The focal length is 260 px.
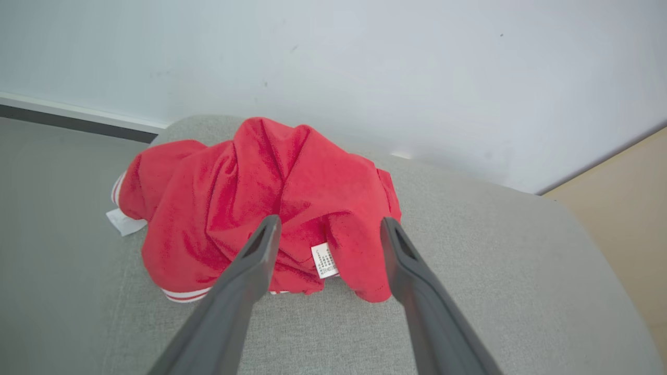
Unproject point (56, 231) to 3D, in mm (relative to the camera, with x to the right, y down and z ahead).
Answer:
(-509, 44, 444)

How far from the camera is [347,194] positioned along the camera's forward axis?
204 millimetres

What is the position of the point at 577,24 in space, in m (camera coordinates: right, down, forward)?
(0.463, -0.349, 0.452)

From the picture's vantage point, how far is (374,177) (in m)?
0.233

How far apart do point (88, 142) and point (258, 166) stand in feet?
1.939

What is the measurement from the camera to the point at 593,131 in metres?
0.715

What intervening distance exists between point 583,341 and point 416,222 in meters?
0.298

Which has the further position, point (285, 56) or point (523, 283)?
point (285, 56)

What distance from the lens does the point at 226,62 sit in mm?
475

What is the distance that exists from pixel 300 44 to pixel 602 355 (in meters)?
0.689

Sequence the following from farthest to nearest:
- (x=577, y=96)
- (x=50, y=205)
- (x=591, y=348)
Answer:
(x=577, y=96) > (x=50, y=205) > (x=591, y=348)

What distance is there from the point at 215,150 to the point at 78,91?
1.719ft

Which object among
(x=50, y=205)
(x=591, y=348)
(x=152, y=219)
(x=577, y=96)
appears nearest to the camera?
(x=152, y=219)

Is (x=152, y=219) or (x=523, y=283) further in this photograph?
(x=523, y=283)

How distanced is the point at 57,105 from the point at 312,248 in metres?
0.667

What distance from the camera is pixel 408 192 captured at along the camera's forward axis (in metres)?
0.362

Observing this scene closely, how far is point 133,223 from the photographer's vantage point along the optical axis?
0.744 ft

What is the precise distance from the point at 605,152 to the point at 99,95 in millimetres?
1407

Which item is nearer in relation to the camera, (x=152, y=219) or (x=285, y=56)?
(x=152, y=219)

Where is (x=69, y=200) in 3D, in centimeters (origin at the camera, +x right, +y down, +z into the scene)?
(-51.6, -1.3, 47.7)

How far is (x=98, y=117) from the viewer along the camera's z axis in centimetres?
52.4

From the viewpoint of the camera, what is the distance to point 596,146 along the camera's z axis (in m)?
0.777

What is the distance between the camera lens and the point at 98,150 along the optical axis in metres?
0.547
